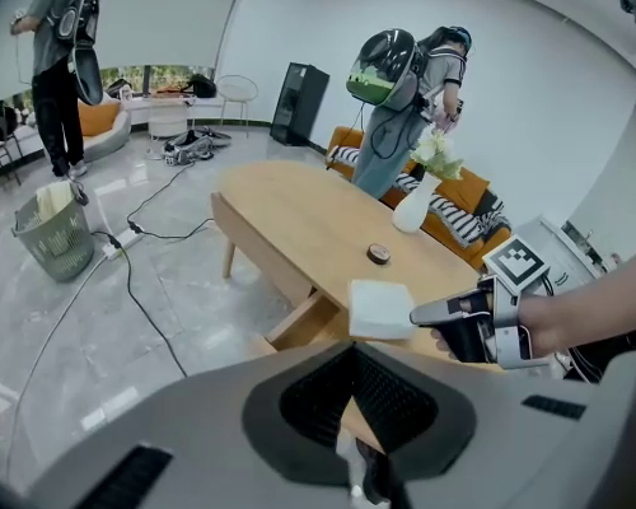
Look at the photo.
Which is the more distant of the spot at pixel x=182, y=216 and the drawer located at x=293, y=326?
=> the spot at pixel x=182, y=216
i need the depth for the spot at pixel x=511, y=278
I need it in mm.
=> 150 mm
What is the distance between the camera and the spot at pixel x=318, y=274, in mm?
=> 372 mm
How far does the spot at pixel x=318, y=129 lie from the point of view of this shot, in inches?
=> 95.8 in
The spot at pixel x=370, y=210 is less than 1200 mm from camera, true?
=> yep
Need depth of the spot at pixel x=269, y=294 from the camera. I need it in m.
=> 0.817 m
